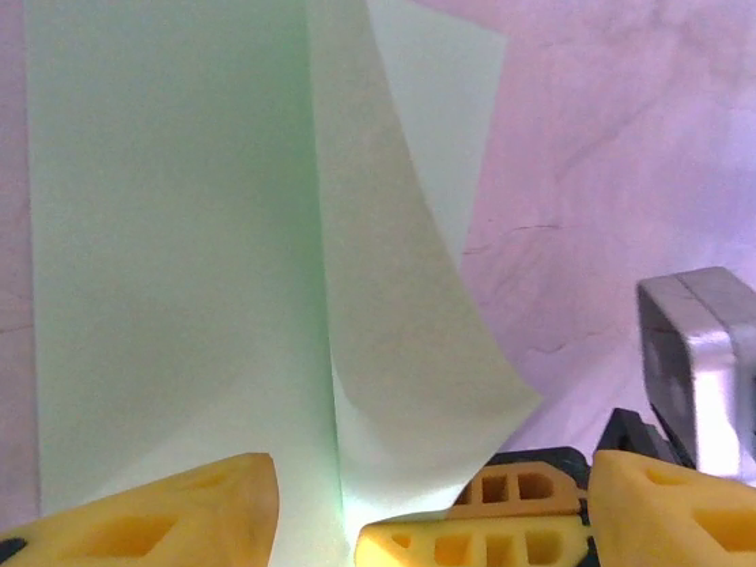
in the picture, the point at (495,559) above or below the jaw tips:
below
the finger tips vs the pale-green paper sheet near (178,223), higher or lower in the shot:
lower
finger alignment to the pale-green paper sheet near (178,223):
44 mm left / 40 mm up
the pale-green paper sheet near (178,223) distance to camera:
93 mm
